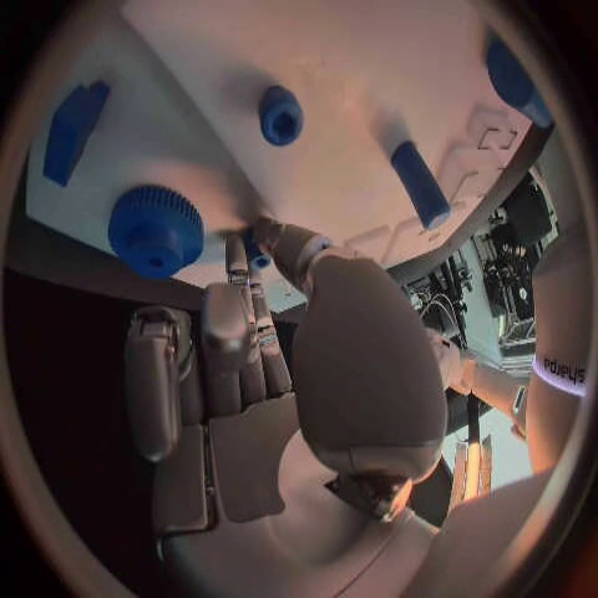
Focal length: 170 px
What's the range from the camera to the point at x=341, y=198?
(1) 22 cm
(2) 11 cm
Answer:
(2) 11 cm
Would the point at x=248, y=242 be farther from the viewpoint than the point at x=386, y=157?
(1) Yes
(2) No
Answer:
(1) Yes
Compute the depth of the point at x=183, y=228 in camera coordinates.
(1) 8 cm
(2) 4 cm
Answer:
(1) 8 cm
Estimate the distance that separates the point at x=183, y=228 and the point at x=424, y=152.
(1) 15 cm
(2) 26 cm
(3) 9 cm
(4) 44 cm
Answer:
(1) 15 cm
Let me know the depth of the point at x=415, y=137.
(1) 10 cm
(2) 6 cm
(3) 15 cm
Answer:
(2) 6 cm
What depth does the camera see the point at x=270, y=188 at?
(1) 4 cm
(2) 8 cm
Answer:
(2) 8 cm
Checking: how far is the point at x=424, y=152 from my camera right now?
(1) 7 cm
(2) 11 cm
Answer:
(1) 7 cm
